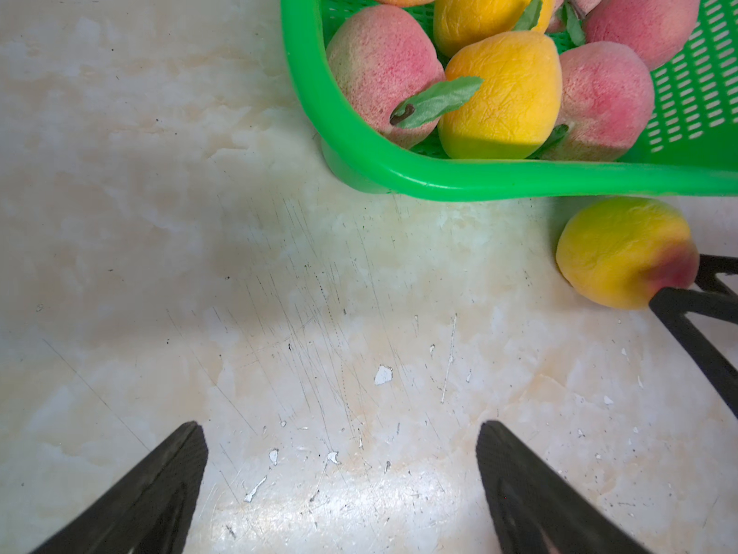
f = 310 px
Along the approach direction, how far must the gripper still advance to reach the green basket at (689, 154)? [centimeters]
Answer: 21.3
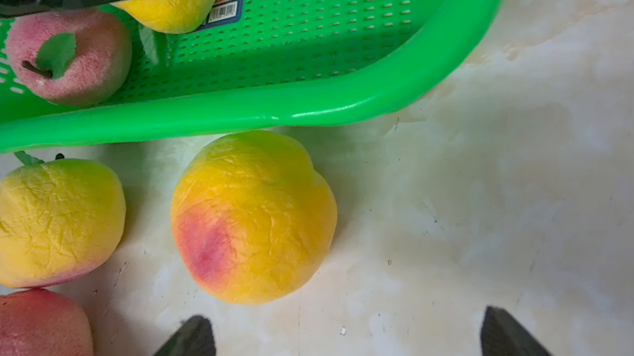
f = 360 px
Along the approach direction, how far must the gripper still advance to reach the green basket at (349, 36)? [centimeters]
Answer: 17.8
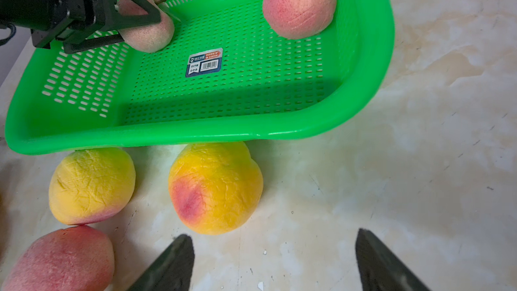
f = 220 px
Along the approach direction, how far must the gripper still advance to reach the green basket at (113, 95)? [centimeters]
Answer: 23.2
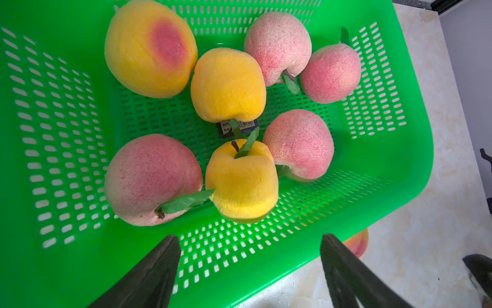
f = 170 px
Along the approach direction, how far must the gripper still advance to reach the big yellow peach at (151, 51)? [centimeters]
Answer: 8.5
